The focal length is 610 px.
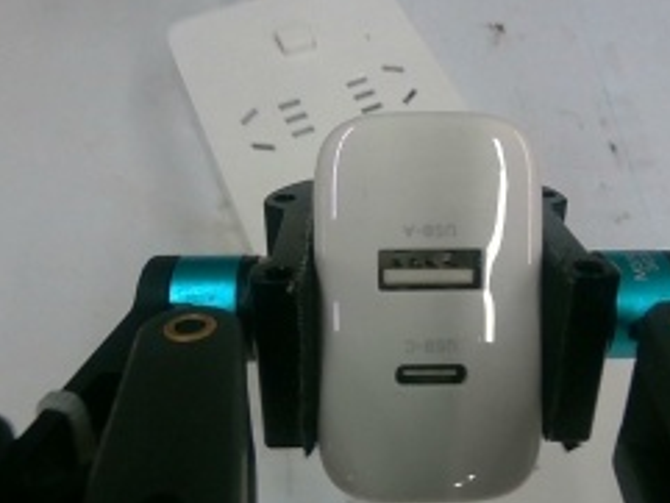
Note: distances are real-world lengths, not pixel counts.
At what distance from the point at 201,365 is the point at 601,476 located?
153 mm

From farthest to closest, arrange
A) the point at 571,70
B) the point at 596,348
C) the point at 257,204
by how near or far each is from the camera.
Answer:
the point at 571,70, the point at 257,204, the point at 596,348

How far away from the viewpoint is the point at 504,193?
8.8 centimetres

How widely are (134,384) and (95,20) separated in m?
0.252

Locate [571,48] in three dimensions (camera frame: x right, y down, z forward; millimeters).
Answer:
(103, -89, 261)

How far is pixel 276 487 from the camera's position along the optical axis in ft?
0.587

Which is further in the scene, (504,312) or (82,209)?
(82,209)

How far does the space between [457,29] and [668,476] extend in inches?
9.29

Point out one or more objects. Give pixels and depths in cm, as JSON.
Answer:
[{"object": "white USB charger", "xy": [426, 304], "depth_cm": 8.8}]

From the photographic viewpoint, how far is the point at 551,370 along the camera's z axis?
0.287 feet

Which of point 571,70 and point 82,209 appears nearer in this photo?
point 82,209

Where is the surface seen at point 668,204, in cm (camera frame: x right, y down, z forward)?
(12.6, -1.8, 22.3)

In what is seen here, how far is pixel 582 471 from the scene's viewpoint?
0.580 feet

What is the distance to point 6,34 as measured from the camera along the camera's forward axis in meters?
0.269

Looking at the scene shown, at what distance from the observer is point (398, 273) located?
88mm

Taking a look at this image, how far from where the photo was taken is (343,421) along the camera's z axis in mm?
91

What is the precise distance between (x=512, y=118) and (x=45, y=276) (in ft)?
0.610

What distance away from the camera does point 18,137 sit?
0.243 metres
